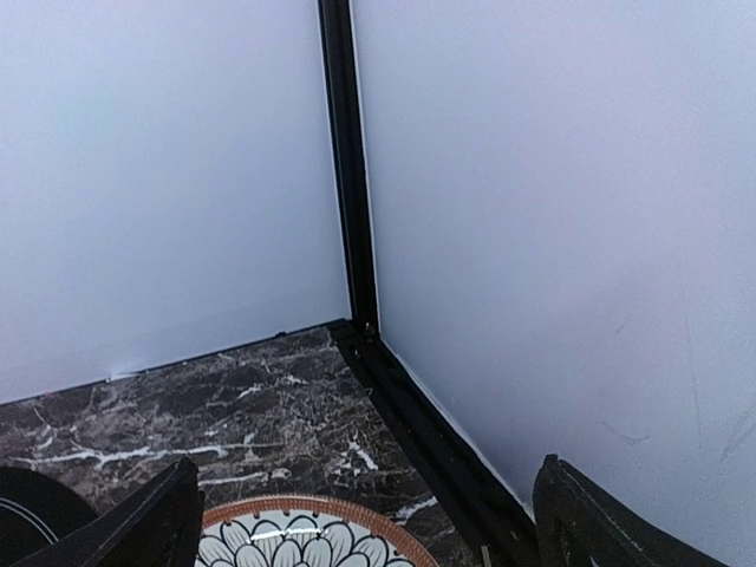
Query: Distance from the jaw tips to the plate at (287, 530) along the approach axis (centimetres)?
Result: ~8 cm
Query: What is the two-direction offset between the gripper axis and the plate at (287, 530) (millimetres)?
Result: left 55 mm, down 166 mm
